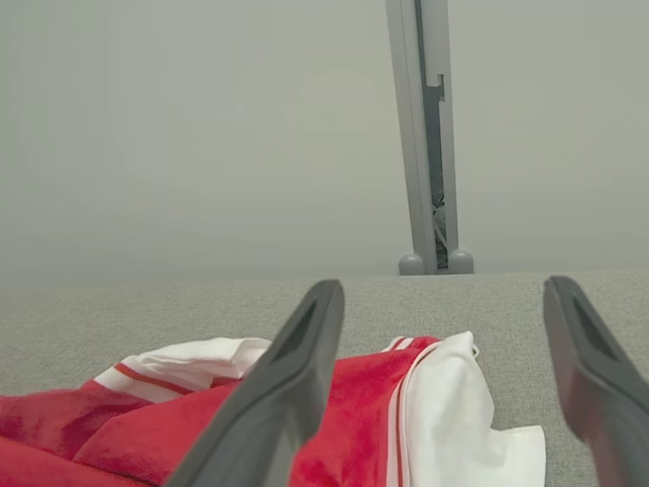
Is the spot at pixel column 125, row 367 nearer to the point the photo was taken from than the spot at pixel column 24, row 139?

yes

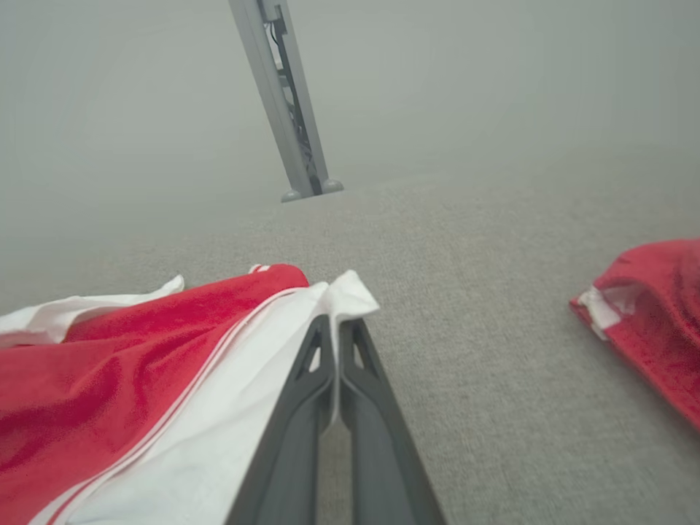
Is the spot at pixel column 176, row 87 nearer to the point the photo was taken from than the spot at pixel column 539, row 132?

yes

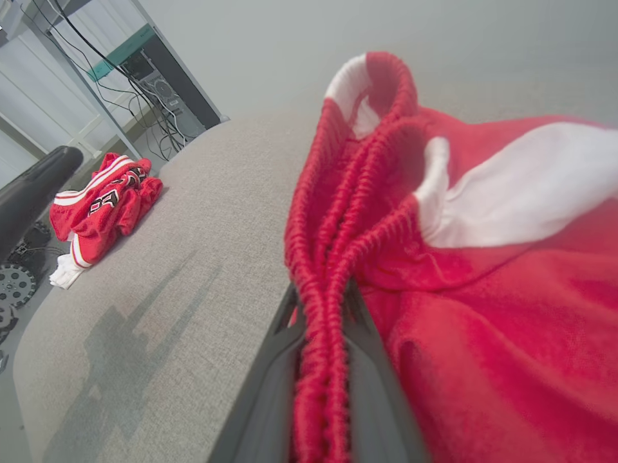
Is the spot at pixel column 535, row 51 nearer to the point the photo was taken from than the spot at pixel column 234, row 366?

no

